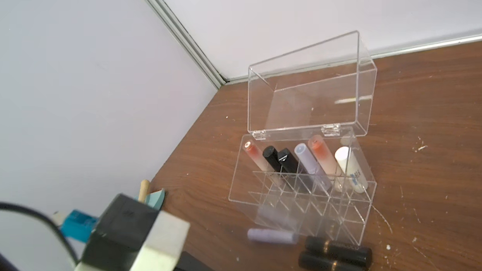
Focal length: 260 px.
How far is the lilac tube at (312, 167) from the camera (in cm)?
36.4
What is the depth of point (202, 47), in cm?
81.4
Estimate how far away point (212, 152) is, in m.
0.658
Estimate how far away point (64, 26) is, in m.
0.609
